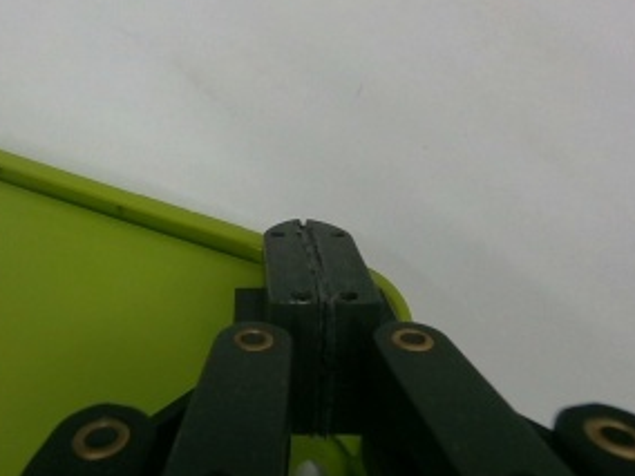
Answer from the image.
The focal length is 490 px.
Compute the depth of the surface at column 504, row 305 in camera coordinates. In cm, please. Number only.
13.5
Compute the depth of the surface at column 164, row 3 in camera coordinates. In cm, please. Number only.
14.4
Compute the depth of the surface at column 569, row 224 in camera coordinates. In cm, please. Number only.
15.0
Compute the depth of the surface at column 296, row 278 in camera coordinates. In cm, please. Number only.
8.1
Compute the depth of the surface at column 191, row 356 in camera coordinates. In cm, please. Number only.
10.8
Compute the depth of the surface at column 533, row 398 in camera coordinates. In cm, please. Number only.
12.7
